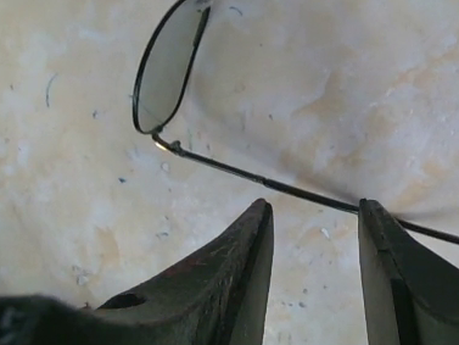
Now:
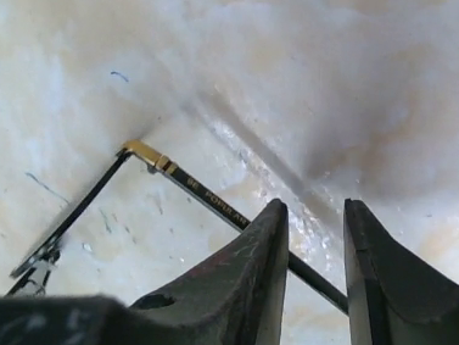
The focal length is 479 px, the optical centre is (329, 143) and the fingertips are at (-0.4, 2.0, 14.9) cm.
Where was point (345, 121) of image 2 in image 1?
[410, 47]
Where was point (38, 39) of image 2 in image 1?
out of view
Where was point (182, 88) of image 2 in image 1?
[285, 19]
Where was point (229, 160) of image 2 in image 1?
[312, 79]
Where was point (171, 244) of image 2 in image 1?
[244, 162]
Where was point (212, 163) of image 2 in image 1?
[297, 82]
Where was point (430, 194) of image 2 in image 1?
out of view
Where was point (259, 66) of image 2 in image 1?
[349, 4]
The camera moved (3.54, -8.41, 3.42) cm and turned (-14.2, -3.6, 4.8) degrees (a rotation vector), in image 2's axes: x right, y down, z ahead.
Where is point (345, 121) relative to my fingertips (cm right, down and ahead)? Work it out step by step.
In image 1: (410, 47)
Lens distortion: small
With the camera's turn undone = (410, 47) rotated by (14.2, 3.6, -4.8) degrees = (436, -97)
Parallax in y = -97 - 121 = -218 px
Pixels from centre = -97 - 143 = -240 px
Depth = (focal length × move down - pixels from centre × move ahead) / parallax = (479 × (-8.41) - (-240) × 3.42) / (-218) = (-4028.39 - (-820.8)) / (-218) = -3207.59 / (-218) = 14.7 cm
Right of the camera = (x - centre x) × depth / focal length = (345 - 329) × 14.7 / 479 = 0.5 cm
Down from the camera = (y - centre y) × depth / focal length = (121 - 143) × 14.7 / 479 = -0.7 cm
From the fingertips = (right, down, depth) - fingertips = (0.5, -0.7, 14.7) - (-0.4, 2.0, 14.9) = (0.9, -2.7, -0.2) cm
If I closed now, would that point be between the fingertips? no
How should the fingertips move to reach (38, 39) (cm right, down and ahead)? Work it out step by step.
In image 1: out of view, so can't triangulate
Estimated depth ≈ 16.2 cm
Right of the camera ≈ -10.0 cm
Down from the camera ≈ -3.5 cm
From the fingertips = (right, down, depth) - fingertips = (-10.0, -3.5, 16.2) - (-0.4, 2.0, 14.9) = (-9.6, -5.5, 1.3) cm
If I closed now, would that point be between the fingertips? no
